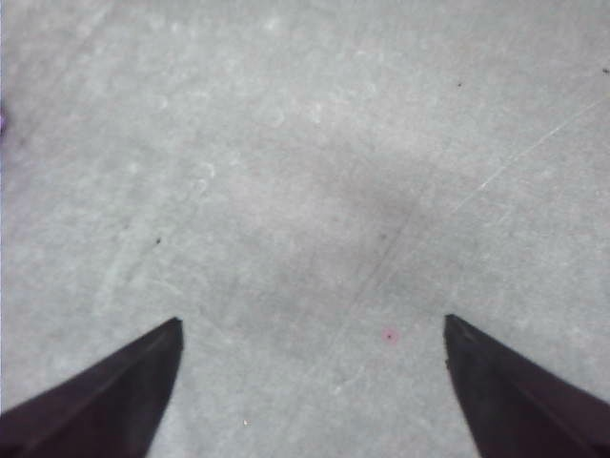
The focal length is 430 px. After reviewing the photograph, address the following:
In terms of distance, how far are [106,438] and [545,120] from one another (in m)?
0.329

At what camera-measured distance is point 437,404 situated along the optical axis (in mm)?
252

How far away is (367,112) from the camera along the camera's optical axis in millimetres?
310

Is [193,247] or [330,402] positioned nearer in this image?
[330,402]

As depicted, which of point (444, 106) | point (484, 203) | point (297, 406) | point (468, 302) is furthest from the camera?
point (444, 106)

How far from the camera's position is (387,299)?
0.887 feet

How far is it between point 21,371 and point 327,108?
0.837 feet

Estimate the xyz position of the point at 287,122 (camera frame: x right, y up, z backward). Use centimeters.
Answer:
(-1.8, 7.5, -30.6)

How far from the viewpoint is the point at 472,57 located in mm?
326

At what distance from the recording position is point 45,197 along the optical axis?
0.935 feet

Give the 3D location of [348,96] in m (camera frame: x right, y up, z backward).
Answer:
(0.025, 0.095, -0.314)

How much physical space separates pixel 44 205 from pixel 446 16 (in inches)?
12.65

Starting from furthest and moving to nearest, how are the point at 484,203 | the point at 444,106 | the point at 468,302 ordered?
1. the point at 444,106
2. the point at 484,203
3. the point at 468,302

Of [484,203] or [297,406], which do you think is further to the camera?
[484,203]

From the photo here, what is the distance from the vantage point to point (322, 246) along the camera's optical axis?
280 mm

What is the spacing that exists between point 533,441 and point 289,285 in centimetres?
19.9

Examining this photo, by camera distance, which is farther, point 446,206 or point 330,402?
point 446,206

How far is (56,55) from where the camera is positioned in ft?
1.044

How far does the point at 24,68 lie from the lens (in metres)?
0.315

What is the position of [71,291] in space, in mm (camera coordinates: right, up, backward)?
(-149, -39, -267)

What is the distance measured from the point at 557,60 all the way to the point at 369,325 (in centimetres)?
24.7

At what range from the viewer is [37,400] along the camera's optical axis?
0.079 m

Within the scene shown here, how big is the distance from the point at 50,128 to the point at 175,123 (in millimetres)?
85
